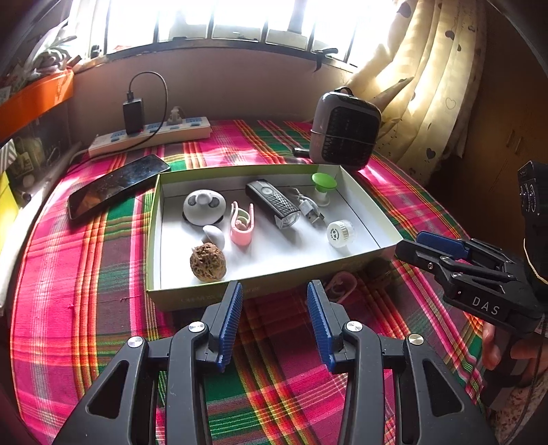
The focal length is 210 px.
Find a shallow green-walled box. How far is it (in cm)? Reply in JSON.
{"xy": [156, 219], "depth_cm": 17.8}
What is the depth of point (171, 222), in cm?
20.3
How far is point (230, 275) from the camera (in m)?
0.175
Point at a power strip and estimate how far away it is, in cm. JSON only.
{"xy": [150, 136], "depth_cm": 30.8}
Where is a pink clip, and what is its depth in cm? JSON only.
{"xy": [241, 224], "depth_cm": 19.8}
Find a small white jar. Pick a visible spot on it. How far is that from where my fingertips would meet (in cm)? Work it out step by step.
Where the fingertips would meet: at (273, 287), depth ≈ 13.1 cm
Small white jar: at (338, 233), depth ≈ 20.5 cm
Forward = object depth - fingertip depth = 20.5 - 13.1 = 7.4 cm
Right of the fingertips ≈ 6.5 cm
Down from the fingertips ≈ -3.4 cm
Total distance = √(forward² + right² + down²) = √(7.4² + 6.5² + (-3.4)²) = 10.4 cm
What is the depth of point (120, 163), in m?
0.278
